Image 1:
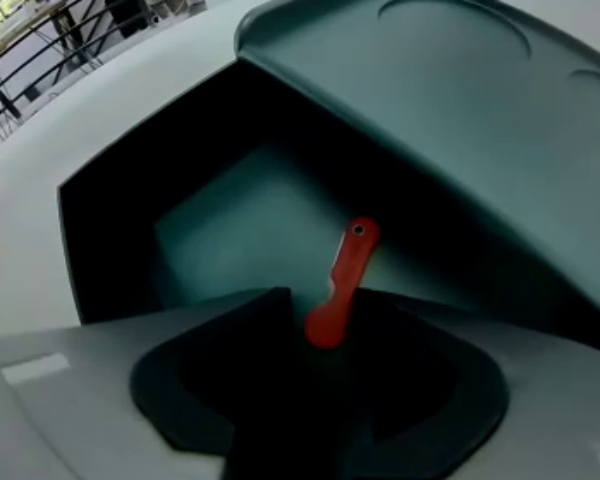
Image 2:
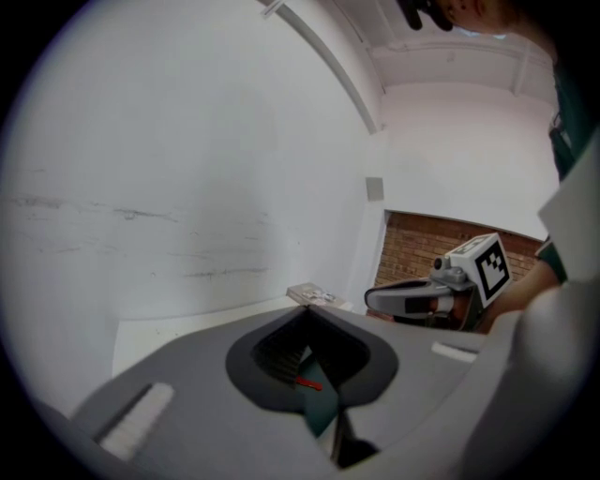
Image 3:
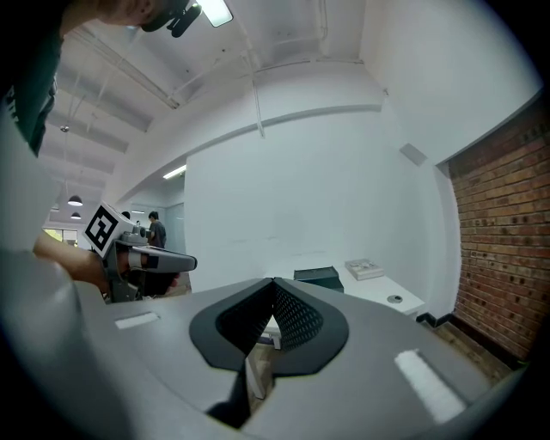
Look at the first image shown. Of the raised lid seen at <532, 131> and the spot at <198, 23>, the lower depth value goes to the raised lid seen at <532, 131>.
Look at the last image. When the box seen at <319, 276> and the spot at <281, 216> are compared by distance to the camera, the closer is the box seen at <319, 276>.
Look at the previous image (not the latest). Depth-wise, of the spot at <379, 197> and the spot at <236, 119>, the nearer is the spot at <236, 119>.
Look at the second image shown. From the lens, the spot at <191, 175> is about twenty-nine centimetres away.
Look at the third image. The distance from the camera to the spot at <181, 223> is two hundred eighty-seven centimetres.
